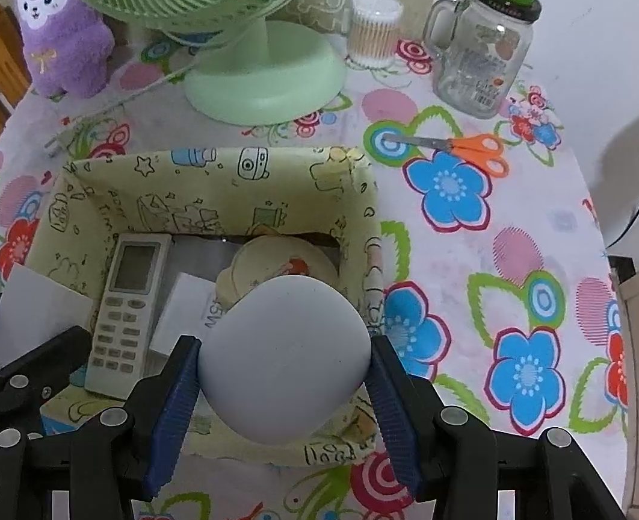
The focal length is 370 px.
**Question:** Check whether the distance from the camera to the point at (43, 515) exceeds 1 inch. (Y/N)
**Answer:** Y

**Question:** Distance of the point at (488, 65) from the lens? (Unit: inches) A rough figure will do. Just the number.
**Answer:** 11

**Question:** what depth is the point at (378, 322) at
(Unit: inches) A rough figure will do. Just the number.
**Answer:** 6

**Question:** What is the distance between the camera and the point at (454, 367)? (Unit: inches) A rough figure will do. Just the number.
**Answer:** 10

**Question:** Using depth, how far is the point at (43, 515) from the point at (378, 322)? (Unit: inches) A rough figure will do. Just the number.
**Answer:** 6

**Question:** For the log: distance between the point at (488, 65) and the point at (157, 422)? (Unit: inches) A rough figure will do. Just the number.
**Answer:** 14

